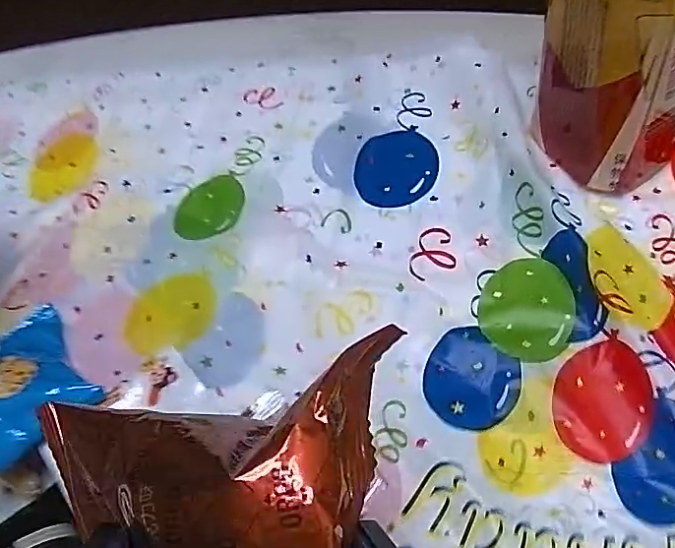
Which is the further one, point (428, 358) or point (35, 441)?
point (428, 358)

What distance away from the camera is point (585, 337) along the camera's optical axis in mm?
302

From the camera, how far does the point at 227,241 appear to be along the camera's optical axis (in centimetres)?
35.9

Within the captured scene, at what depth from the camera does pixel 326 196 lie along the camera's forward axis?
36.6 cm

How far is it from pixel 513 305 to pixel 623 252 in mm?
58

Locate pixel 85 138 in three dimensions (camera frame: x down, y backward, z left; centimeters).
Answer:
(-8.5, -42.2, 15.0)

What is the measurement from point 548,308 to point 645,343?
4.6 centimetres

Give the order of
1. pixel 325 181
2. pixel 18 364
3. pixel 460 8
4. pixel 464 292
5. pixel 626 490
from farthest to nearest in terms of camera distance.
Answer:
pixel 460 8
pixel 325 181
pixel 464 292
pixel 18 364
pixel 626 490

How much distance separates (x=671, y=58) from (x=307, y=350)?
0.666ft

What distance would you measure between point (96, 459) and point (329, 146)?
275 mm

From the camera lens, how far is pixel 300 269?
0.343 m

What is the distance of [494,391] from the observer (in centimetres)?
29.5

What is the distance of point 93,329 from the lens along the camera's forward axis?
341 millimetres

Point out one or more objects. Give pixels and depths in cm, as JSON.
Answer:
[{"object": "counter", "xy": [295, 181], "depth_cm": 37.5}, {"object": "brown bag", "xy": [236, 506], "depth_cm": 12.3}]

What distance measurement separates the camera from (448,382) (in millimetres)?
300

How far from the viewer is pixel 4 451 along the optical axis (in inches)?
10.59

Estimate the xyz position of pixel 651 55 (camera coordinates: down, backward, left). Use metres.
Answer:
(-0.092, -0.275, -0.131)

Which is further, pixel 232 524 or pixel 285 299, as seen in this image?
pixel 285 299
